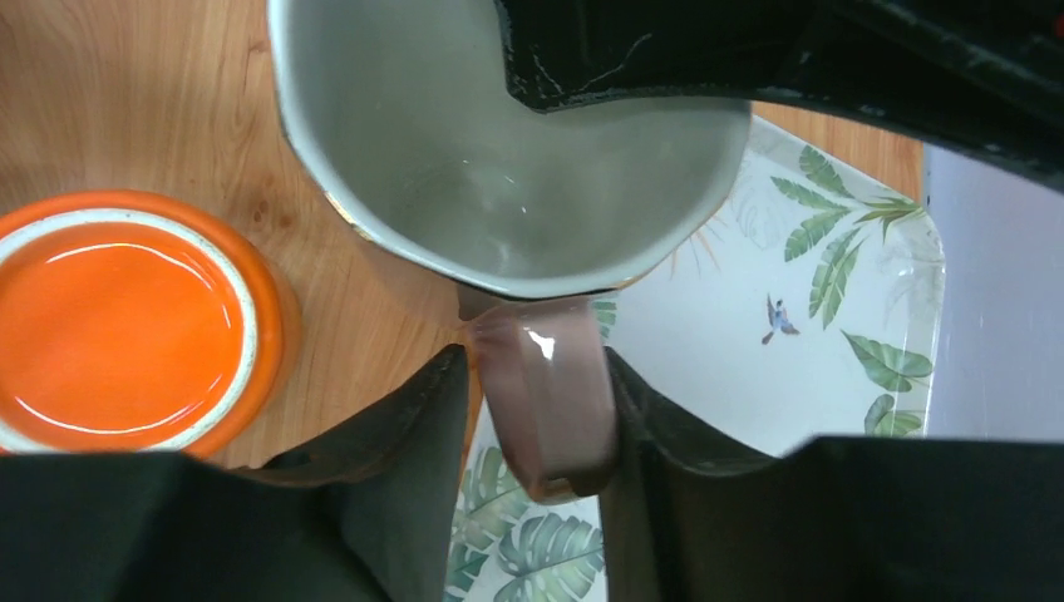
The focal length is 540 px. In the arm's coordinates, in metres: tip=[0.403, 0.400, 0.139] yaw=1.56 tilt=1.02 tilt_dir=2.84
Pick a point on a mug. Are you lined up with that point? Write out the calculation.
Mug: at (636, 178)
Spot straight below the gripper: (412, 354)
Offset right in the image ≈ 0.016 m
Offset up in the image ≈ 0.042 m
Image right, in the arm's axes = (cos(yaw), sin(yaw)) = (cos(1.56), sin(1.56)) = (0.011, 1.000)
Image up, in the arm's axes = (-sin(yaw), cos(yaw)) = (-1.000, 0.011)
Move = offset right · image right + offset up · image up = 0.016 · (0.011, 1.000) + 0.042 · (-1.000, 0.011) = (-0.042, 0.016) m
New position = tip + move = (0.403, 0.400) + (-0.042, 0.016) = (0.361, 0.416) m
Distance to move = √((-0.042)² + 0.016²) = 0.045 m
Lined up (within 0.02 m)? 0.045 ≥ 0.02, so no
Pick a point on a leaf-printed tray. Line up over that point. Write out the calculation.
Leaf-printed tray: at (773, 326)
Spot straight below the gripper: (412, 354)
Offset right in the image ≈ 0.218 m
Offset up in the image ≈ 0.013 m
Image right, in the arm's axes = (cos(yaw), sin(yaw)) = (cos(1.56), sin(1.56)) = (0.011, 1.000)
Image up, in the arm's axes = (-sin(yaw), cos(yaw)) = (-1.000, 0.011)
Move = offset right · image right + offset up · image up = 0.218 · (0.011, 1.000) + 0.013 · (-1.000, 0.011) = (-0.011, 0.218) m
New position = tip + move = (0.403, 0.400) + (-0.011, 0.218) = (0.392, 0.618) m
Distance to move = √((-0.011)² + 0.218²) = 0.218 m
Lined up to begin with (within 0.02 m)? 0.218 ≥ 0.02, so no
